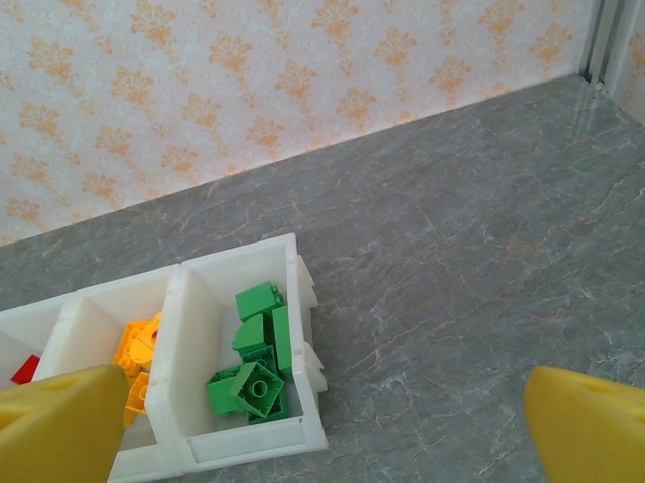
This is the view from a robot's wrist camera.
foreground pick, point 204,421 vs point 499,173 ... point 204,421
depth at point 608,236 (cm) ... 38
dist point 314,199 to point 204,421 (cm) ... 29
sensor-to-point 236,78 distance (cm) ... 54
viewer distance to point 65,214 (cm) ... 66
